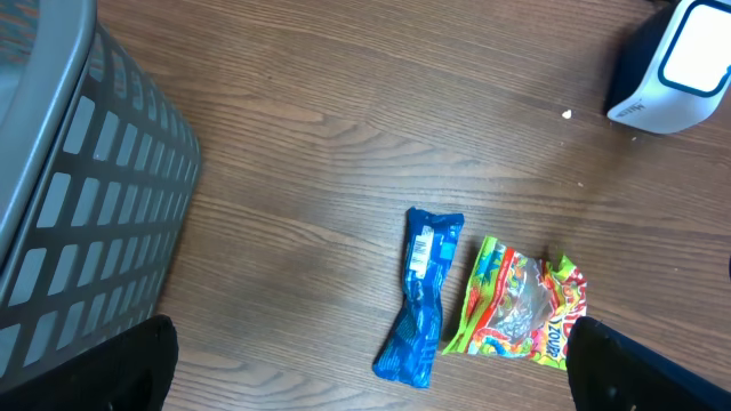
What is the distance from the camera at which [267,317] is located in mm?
401

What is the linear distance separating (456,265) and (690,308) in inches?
11.50

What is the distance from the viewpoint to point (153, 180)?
0.28 meters

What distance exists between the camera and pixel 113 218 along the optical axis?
9.34 inches

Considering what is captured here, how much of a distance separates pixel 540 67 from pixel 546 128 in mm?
73

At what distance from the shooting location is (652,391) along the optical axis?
0.06 m

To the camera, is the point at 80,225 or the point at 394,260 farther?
the point at 394,260

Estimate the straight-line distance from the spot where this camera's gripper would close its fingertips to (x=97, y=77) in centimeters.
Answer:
18.8

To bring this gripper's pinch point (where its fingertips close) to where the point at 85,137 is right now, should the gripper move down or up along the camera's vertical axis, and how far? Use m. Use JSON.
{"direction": "up", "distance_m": 0.069}

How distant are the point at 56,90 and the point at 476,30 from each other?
416 mm

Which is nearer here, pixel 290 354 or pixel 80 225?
pixel 80 225

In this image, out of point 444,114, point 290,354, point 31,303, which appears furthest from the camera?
point 444,114

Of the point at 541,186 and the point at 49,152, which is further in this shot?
the point at 541,186

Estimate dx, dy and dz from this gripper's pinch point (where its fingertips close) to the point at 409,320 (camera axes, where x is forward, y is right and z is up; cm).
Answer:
(28.9, 4.5, -8.4)

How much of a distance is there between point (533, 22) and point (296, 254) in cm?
39.1

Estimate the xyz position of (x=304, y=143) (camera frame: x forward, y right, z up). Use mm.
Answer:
(413, -70, 70)

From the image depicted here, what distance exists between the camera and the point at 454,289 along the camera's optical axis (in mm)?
418

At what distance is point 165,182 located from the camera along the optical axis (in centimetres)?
30.5

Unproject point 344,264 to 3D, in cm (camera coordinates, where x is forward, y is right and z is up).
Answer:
(41.0, -2.5, -6.4)

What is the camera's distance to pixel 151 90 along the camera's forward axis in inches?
9.98

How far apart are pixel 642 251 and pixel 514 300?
0.20 m

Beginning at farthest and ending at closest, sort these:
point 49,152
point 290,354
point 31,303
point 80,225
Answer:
point 290,354 → point 80,225 → point 31,303 → point 49,152

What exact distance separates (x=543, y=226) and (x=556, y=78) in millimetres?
178

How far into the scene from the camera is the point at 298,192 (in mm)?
410

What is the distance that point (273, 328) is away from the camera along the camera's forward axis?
0.40 meters

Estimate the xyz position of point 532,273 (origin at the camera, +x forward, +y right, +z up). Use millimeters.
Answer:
(367, 164, -66)

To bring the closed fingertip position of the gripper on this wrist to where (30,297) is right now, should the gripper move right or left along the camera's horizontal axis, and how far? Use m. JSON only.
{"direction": "left", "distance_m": 0.162}
